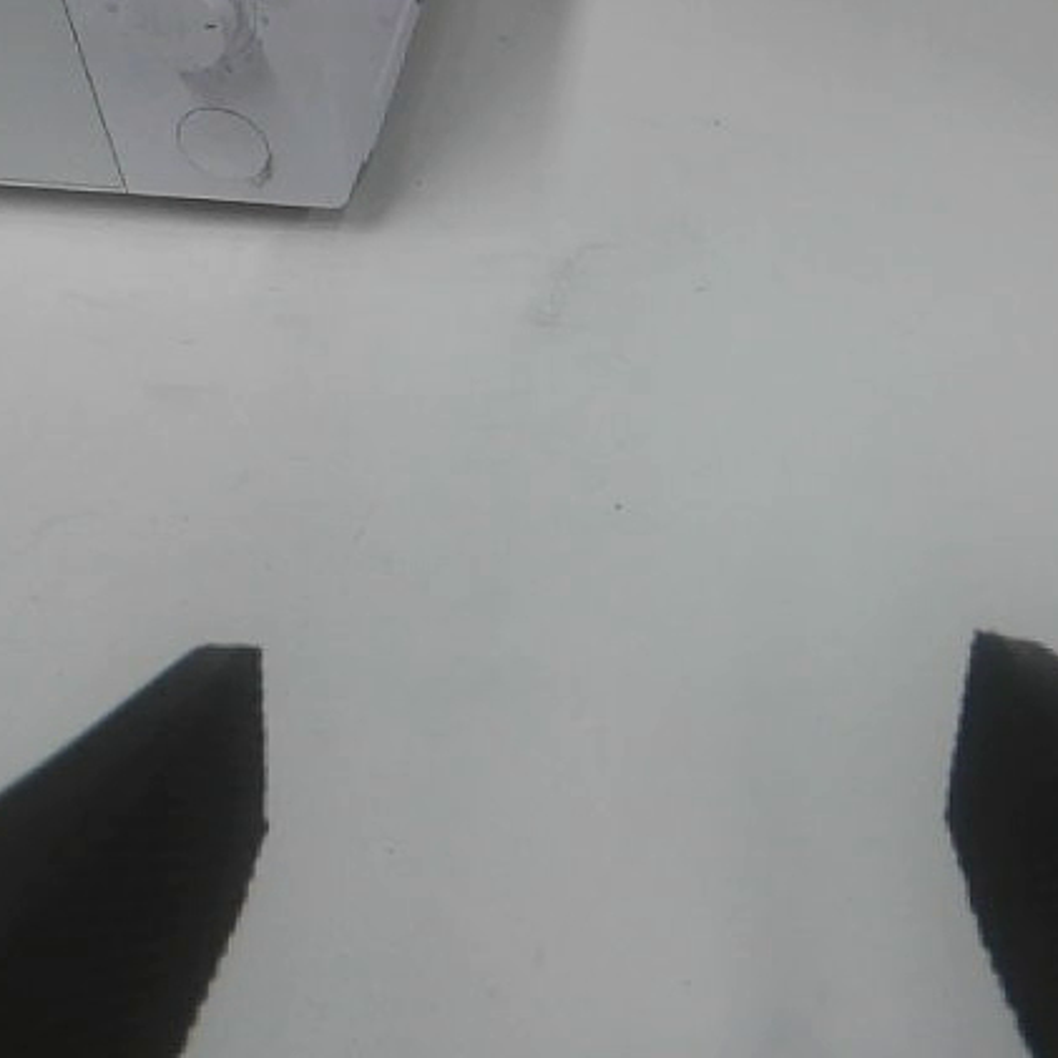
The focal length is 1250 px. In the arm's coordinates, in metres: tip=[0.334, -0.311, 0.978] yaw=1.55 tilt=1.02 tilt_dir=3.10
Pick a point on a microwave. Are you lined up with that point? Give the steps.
Microwave: pixel (312, 76)
Going straight down, the gripper lands: below the picture
Offset right in the picture ≈ -0.099 m
Offset up in the picture ≈ 0.341 m
Picture right, in the arm's axes = (cos(yaw), sin(yaw)) = (cos(1.55), sin(1.55)) = (0.021, 1.000)
Picture up, in the arm's axes = (-sin(yaw), cos(yaw)) = (-1.000, 0.021)
Move = offset right × picture right + offset up × picture up = -0.099 × (0.021, 1.000) + 0.341 × (-1.000, 0.021) = (-0.343, -0.092) m
Goal = tip + move = (0.334, -0.311) + (-0.343, -0.092) = (-0.009, -0.403) m
Distance to move = √((-0.343)² + (-0.092)²) = 0.355 m
Lined up (within 0.02 m)? 0.355 ≥ 0.02, so no
